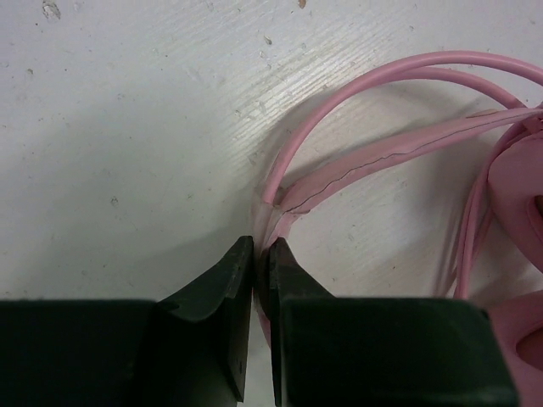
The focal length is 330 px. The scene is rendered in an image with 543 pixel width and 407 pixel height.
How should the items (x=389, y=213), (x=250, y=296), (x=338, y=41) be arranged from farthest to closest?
(x=389, y=213)
(x=338, y=41)
(x=250, y=296)

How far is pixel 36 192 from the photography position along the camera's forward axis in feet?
0.481

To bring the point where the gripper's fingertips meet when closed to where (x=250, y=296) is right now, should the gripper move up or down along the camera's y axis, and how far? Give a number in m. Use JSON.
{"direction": "down", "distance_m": 0.020}

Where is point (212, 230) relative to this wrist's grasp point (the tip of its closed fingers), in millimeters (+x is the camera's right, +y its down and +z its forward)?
(-25, -5, 16)

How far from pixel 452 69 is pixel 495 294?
138 mm

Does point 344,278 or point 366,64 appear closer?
point 366,64

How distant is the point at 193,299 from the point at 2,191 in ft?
0.404

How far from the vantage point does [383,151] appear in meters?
0.169

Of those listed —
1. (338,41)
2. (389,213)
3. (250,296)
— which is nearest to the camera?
(250,296)

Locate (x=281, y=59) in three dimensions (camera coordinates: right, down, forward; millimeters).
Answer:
(3, -70, 155)

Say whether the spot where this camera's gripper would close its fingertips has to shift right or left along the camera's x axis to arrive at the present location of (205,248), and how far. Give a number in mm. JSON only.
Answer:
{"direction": "left", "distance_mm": 28}

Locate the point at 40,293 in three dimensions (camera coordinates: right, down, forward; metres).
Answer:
(-0.111, 0.041, 0.156)

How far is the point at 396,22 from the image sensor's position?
0.162 meters

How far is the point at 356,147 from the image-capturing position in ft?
0.560

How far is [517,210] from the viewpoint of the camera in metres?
0.161

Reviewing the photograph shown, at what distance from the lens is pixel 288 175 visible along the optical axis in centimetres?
16.6

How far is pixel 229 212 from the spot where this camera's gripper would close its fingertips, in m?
0.027

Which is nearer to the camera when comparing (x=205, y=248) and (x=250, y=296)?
(x=250, y=296)

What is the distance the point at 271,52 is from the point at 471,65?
0.351 feet

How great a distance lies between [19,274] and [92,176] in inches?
2.26

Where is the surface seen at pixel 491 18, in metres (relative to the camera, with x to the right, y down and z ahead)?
(0.113, -0.099, 0.171)

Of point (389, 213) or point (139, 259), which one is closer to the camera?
point (139, 259)

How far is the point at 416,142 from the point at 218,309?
0.144 meters

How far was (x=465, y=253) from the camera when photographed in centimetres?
19.1

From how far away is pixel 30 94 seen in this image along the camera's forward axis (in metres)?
0.139

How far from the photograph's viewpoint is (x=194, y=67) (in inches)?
5.85

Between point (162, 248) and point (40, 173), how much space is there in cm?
6.2
